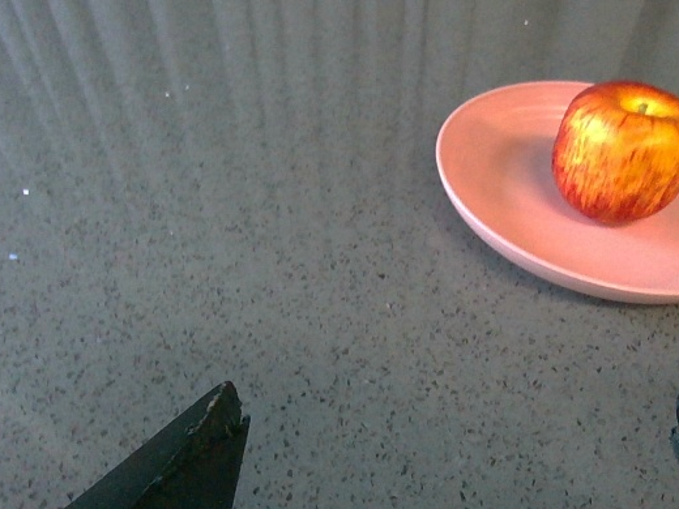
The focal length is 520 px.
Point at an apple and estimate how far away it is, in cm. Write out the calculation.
Pixel: (627, 141)
Endpoints: (593, 219), (651, 86)
Size in the image = sqrt((651 - 593)**2 + (219 - 86)**2) = 145 px
Real size ~ 7.4 cm
Depth = focal length * real size / size in the image = 520 * 7.4 / 145 = 26.5 cm
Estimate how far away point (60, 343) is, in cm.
22.8
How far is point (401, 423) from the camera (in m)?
0.208
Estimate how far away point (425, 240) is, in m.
0.282
